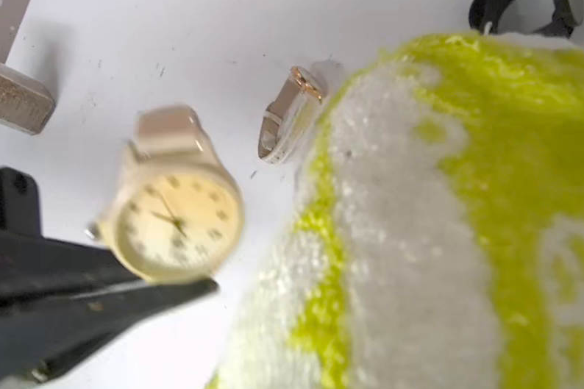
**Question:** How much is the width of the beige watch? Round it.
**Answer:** 3 centimetres

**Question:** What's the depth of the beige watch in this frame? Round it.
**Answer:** 12 centimetres

